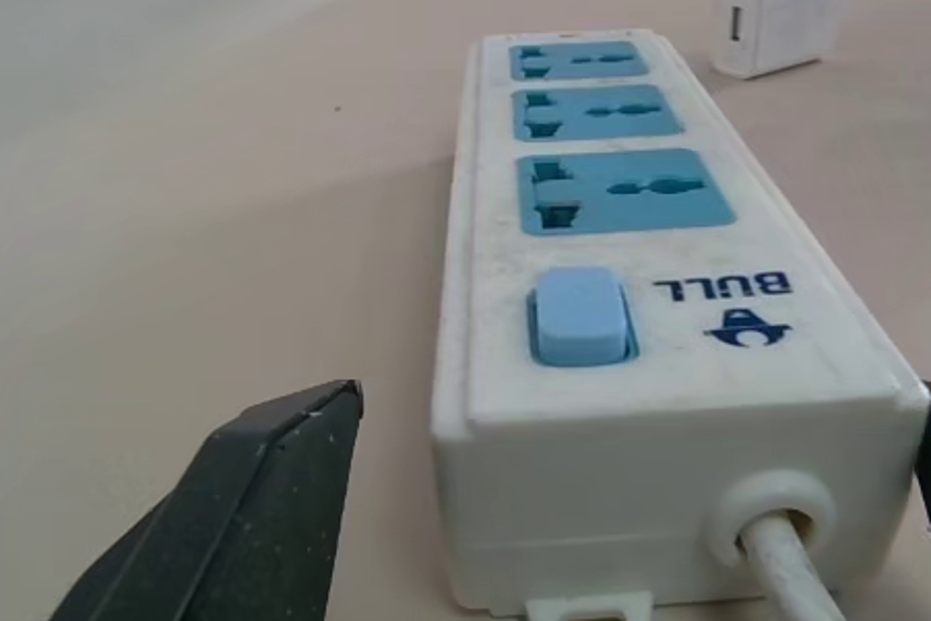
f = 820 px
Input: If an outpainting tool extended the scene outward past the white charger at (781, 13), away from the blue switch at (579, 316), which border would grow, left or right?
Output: right
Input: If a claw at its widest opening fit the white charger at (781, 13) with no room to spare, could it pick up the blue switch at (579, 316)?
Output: yes
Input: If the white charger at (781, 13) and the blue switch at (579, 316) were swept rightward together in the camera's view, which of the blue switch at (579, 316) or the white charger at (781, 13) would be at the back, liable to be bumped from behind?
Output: the blue switch
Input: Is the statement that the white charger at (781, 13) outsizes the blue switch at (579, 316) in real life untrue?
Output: no
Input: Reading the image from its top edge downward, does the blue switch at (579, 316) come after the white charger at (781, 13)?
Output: yes
